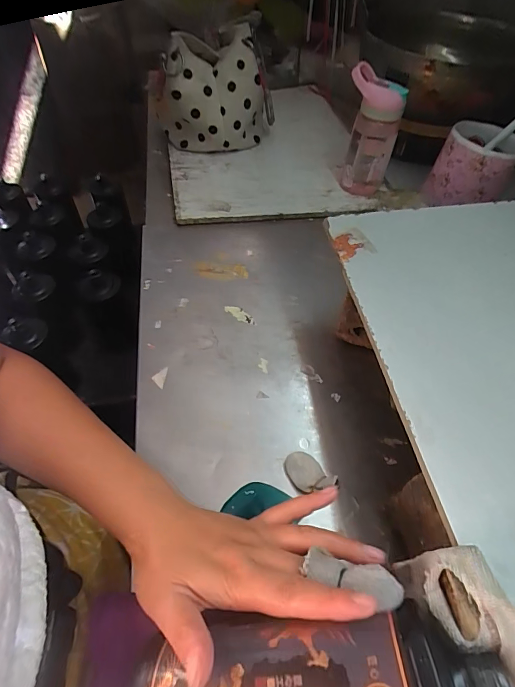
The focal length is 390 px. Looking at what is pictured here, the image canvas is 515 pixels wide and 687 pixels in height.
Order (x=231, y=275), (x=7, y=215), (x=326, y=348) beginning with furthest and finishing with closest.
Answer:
(x=7, y=215) > (x=231, y=275) > (x=326, y=348)

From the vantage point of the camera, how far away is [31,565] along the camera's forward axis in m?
0.274

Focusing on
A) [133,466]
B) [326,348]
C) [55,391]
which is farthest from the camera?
[326,348]

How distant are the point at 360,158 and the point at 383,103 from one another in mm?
101

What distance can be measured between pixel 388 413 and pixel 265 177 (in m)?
0.437

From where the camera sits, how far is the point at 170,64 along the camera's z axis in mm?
576

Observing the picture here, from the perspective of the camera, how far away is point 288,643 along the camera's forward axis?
0.217m

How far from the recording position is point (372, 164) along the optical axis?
625 millimetres

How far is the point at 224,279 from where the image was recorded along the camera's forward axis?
0.552 metres

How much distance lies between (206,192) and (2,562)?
56.1 cm

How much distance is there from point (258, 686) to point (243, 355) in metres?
0.321

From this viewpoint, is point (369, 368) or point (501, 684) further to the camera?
point (369, 368)

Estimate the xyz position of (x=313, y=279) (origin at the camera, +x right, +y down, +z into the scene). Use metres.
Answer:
(0.079, -0.091, 0.554)

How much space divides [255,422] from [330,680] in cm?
24.6

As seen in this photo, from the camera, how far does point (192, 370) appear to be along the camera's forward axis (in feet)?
1.514

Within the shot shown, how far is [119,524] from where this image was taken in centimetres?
28.6

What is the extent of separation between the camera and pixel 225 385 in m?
0.451

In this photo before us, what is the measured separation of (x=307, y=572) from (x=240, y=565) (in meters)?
0.044

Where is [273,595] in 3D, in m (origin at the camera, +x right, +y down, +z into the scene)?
(0.010, 0.148, 0.229)

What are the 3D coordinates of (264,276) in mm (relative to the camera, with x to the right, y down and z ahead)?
(10, -97, 563)

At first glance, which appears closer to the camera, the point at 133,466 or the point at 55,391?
the point at 133,466

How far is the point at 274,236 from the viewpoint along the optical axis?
605 millimetres

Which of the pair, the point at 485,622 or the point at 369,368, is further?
the point at 369,368
